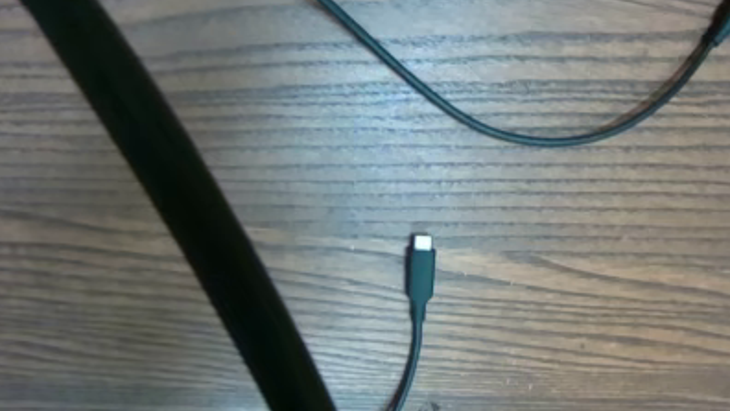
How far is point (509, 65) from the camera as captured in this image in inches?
10.54

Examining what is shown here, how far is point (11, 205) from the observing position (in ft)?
0.808

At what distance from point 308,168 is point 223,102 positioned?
0.141ft

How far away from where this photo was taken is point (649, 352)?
0.979 feet

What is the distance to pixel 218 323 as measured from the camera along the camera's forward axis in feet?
0.865

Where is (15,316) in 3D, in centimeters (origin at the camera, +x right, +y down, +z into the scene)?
(-14.1, 4.5, 25.1)

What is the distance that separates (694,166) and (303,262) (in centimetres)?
19.7

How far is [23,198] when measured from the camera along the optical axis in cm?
24.6

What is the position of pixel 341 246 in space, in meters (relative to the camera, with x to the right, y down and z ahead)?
(-0.010, 0.018, 0.267)

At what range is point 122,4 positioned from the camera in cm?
24.3

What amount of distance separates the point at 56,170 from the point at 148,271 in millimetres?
53

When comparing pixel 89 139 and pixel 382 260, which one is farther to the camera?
pixel 382 260

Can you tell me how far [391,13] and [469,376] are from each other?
17.1 cm

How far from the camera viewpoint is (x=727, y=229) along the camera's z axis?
0.295 m

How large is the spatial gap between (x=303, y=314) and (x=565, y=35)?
0.172 meters

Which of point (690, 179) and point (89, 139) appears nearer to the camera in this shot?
point (89, 139)

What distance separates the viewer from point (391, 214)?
0.882ft

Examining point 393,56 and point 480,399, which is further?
point 480,399

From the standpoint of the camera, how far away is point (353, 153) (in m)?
0.263

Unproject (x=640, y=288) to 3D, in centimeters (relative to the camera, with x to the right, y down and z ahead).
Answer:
(14.1, 4.2, 29.2)

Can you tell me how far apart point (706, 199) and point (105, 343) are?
29.1 cm
